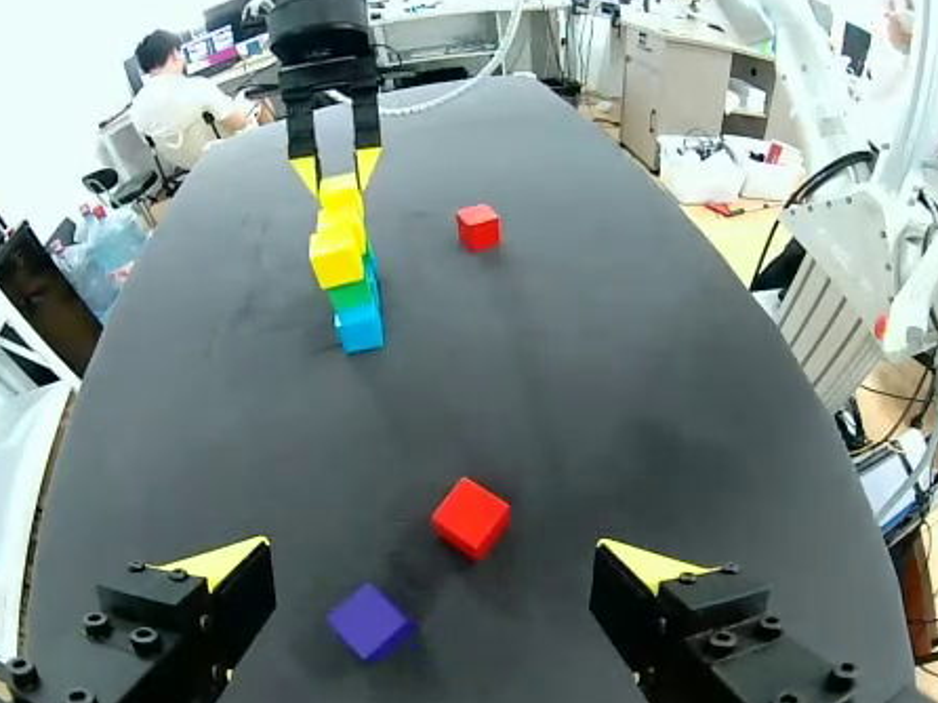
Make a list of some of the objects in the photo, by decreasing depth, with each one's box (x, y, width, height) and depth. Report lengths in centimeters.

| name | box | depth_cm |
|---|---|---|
| office chair | [82, 166, 78, 61] | 161.1 |
| office chair | [143, 112, 80, 84] | 159.3 |
| wooden cabinet | [620, 23, 154, 145] | 143.8 |
| red cube | [456, 204, 45, 49] | 37.5 |
| blue cube | [334, 303, 51, 51] | 32.4 |
| green cube | [328, 272, 48, 40] | 31.3 |
| red cube | [431, 478, 80, 82] | 22.4 |
| purple cube | [328, 583, 88, 78] | 19.6 |

